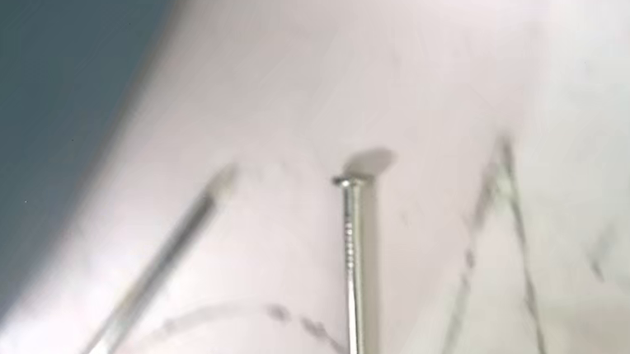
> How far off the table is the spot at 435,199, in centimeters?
0.0
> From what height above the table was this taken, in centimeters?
9.2
